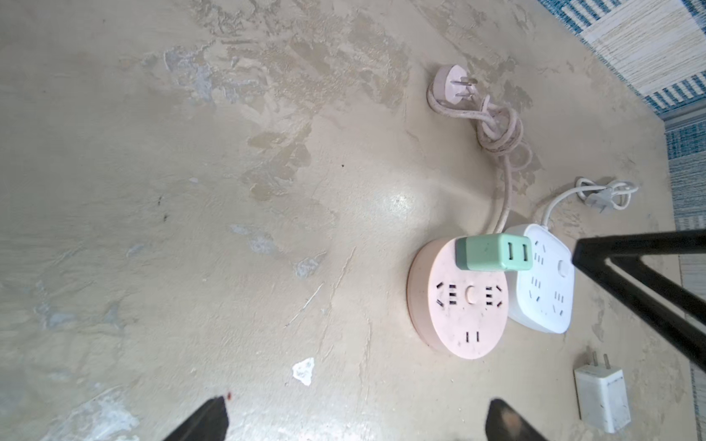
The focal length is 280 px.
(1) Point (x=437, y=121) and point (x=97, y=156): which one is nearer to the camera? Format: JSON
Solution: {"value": "point (x=97, y=156)"}
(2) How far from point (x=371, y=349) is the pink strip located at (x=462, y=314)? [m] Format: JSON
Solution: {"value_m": 0.084}
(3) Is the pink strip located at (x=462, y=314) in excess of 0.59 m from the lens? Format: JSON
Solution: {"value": false}
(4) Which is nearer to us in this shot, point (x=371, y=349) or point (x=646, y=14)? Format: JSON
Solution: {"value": "point (x=371, y=349)"}
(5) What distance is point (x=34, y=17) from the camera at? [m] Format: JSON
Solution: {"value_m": 0.170}
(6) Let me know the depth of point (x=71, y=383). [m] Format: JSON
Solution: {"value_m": 0.153}
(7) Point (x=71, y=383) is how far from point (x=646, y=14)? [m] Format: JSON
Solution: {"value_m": 0.823}
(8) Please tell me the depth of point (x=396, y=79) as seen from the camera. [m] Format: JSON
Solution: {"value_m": 0.287}
